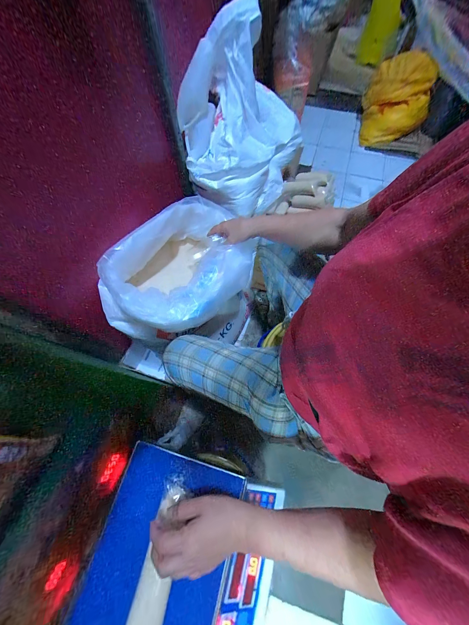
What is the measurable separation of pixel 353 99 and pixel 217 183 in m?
1.42

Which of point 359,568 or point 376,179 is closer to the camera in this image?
point 359,568

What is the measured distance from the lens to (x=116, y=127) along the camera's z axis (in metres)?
0.64

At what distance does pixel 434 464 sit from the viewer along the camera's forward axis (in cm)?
16.5

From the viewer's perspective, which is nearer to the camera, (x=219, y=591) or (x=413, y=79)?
(x=219, y=591)

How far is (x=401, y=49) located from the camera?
4.062ft

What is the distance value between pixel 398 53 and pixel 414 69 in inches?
6.05

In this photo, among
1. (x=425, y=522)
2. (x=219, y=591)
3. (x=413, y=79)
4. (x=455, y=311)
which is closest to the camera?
(x=425, y=522)

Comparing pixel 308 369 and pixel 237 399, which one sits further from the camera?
pixel 237 399

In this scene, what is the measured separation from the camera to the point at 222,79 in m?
0.76

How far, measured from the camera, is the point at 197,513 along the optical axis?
308 mm

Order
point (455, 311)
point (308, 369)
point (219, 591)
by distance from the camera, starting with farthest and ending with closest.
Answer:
point (219, 591)
point (308, 369)
point (455, 311)

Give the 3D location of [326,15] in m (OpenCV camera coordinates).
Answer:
(0.521, -1.676, 1.278)

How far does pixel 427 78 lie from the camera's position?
3.890 ft

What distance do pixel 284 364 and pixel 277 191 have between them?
839mm

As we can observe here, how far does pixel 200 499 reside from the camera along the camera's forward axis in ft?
1.06

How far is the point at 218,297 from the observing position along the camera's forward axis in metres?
0.52

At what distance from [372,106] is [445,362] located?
171.4cm

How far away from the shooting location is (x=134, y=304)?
18.62 inches

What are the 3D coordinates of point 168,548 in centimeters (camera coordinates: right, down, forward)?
(-8.4, 30.2, 28.9)

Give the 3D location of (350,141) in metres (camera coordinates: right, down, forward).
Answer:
(0.733, -1.080, 1.427)

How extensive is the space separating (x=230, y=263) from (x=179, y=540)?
0.50m

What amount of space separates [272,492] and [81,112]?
989mm
